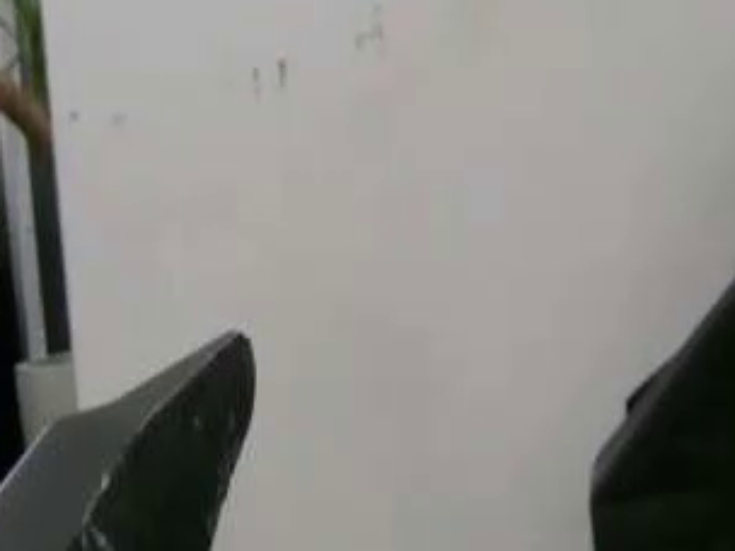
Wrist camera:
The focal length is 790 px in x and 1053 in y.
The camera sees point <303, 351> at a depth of 64.4 centimeters.
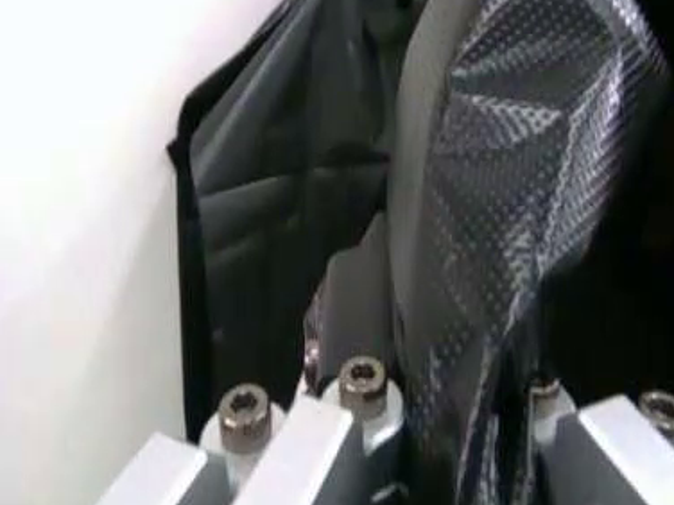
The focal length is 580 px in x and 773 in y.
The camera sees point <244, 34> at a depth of 36.2 centimeters.
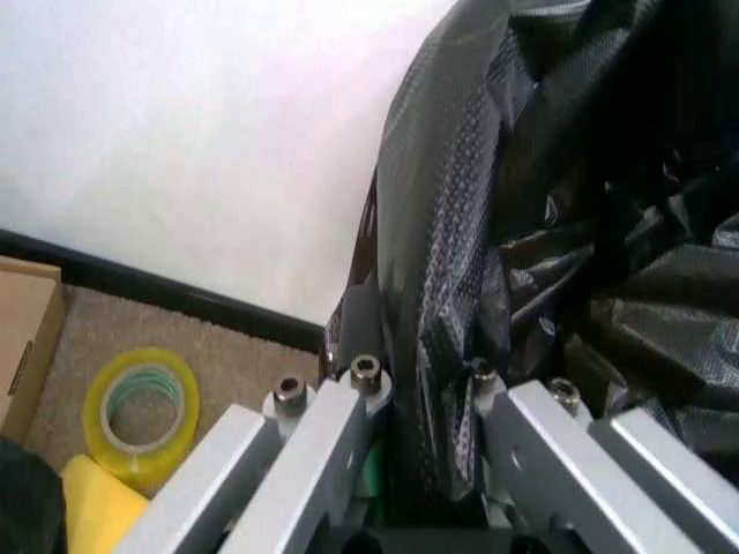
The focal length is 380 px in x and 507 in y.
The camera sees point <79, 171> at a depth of 40.9 centimeters.
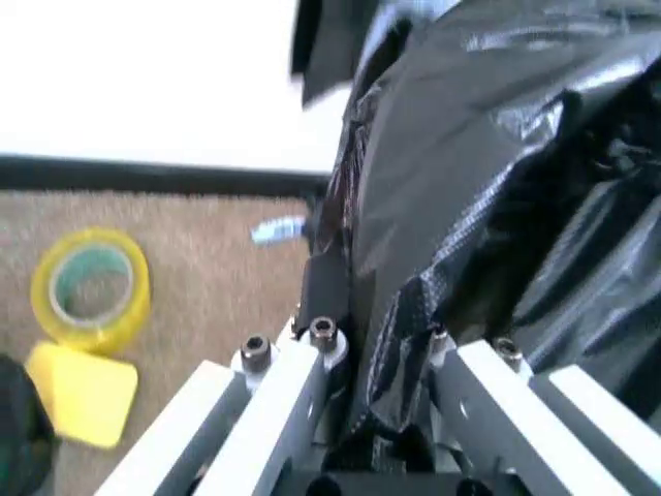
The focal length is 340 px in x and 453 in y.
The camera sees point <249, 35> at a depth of 37.8 centimeters.
